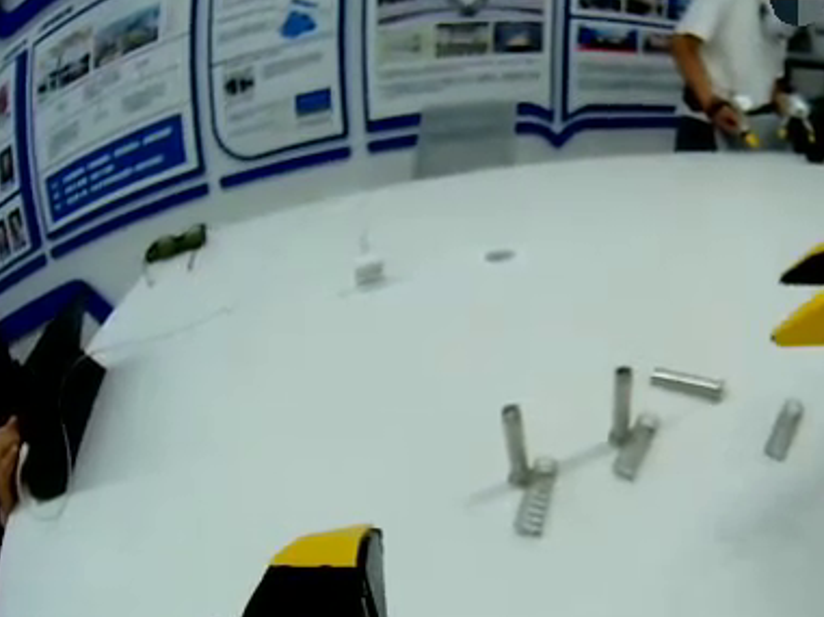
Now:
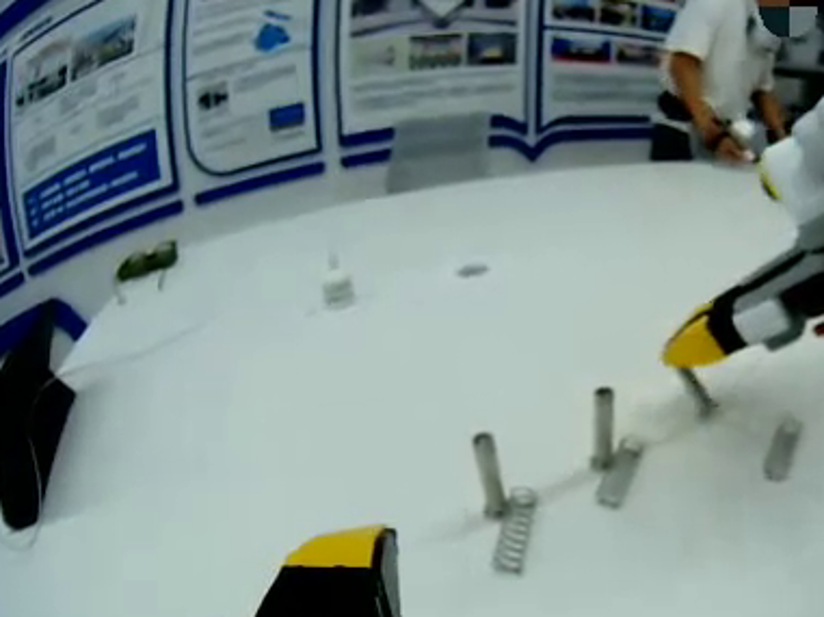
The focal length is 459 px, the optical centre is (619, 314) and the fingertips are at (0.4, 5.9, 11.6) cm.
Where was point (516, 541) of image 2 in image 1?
[538, 507]
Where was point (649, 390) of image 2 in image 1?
[665, 370]
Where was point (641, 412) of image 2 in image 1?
[656, 391]
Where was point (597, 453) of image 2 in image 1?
[615, 428]
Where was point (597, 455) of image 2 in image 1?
[615, 430]
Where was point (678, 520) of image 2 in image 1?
[688, 496]
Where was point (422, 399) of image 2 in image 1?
[451, 376]
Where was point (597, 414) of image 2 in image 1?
[617, 391]
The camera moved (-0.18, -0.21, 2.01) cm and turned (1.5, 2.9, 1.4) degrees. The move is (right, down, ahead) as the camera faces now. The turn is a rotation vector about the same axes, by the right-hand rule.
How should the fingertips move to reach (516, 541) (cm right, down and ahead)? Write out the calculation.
Same point in image 1: (538, 507)
Lens distortion: too large to triangulate
Depth ~ 22.6 cm
Right of the camera ~ -5.7 cm
Down from the camera ~ 12.4 cm
Offset = (right, down, depth) - fingertips = (-5.7, 12.4, 22.6) - (0.4, 5.9, 11.6) = (-6.1, 6.5, 11.0) cm
Between the fingers? no
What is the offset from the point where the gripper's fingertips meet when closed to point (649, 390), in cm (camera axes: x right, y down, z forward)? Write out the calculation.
Same point in image 1: (665, 370)
Lens distortion: small
With the camera's turn undone = (665, 370) rotated by (-1.5, -2.9, -1.4) degrees = (643, 381)
Shift in y = 381 - 390 = -9 px, too small to triangulate
Depth ~ 35.7 cm
Right of the camera = (x - centre x) * depth / focal length = (649 - 619) * 35.7 / 459 = 2.3 cm
Down from the camera = (y - centre y) * depth / focal length = (390 - 314) * 35.7 / 459 = 5.9 cm
Offset = (right, down, depth) - fingertips = (2.3, 5.9, 35.7) - (0.4, 5.9, 11.6) = (1.9, 0.0, 24.1) cm
Between the fingers? no
